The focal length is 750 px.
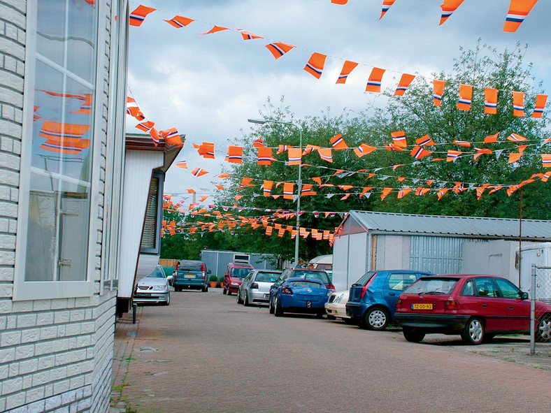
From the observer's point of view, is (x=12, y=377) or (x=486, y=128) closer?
(x=12, y=377)

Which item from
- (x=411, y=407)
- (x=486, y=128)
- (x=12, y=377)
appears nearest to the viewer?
(x=12, y=377)

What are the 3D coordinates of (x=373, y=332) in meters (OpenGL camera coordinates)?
(2.46, -3.17, -18.83)

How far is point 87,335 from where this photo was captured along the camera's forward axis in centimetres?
515

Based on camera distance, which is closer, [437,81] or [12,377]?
[12,377]

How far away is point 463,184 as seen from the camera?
36.2 meters

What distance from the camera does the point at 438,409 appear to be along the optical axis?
7.92m

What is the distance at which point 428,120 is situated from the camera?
38.1m

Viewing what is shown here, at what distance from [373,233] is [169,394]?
17809 mm

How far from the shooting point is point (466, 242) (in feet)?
88.7

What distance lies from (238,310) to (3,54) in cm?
2333

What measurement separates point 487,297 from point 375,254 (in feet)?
33.6

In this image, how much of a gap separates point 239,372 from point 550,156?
480 inches

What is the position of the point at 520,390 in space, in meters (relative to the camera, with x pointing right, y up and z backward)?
(3.13, -2.35, -9.55)

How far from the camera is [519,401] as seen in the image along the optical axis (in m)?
8.64

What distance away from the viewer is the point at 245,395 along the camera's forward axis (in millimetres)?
8570

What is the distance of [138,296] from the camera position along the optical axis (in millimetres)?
26406

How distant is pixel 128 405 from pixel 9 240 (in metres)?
4.21

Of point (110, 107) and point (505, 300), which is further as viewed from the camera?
point (505, 300)

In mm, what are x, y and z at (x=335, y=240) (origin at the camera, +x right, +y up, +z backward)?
(2429, -1392, -30344)

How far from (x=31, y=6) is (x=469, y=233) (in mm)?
24428

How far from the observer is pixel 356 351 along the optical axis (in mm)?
13539

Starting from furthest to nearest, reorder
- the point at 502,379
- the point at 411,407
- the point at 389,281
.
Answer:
1. the point at 389,281
2. the point at 502,379
3. the point at 411,407
